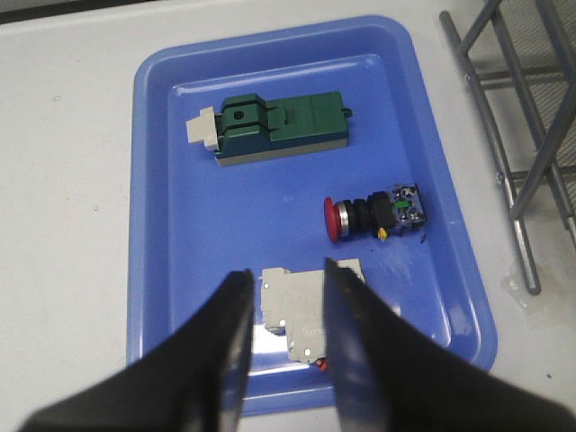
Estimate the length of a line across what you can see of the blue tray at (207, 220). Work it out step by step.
True size ~ 26.7 cm
Edge pixels: (131, 186), (454, 193)
Size in pixels = sqrt((454 - 131)**2 + (193 - 186)**2) = 323 px
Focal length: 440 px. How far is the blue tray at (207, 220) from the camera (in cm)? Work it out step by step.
Depth = focal length * true size / size in pixels = 440 * 26.7 / 323 = 36.4 cm
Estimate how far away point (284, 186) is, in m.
0.40
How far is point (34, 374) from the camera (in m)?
0.36
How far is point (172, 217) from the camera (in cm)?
39.5
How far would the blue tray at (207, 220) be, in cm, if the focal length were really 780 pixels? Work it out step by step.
Depth = focal length * true size / size in pixels = 780 * 26.7 / 323 = 64.5 cm
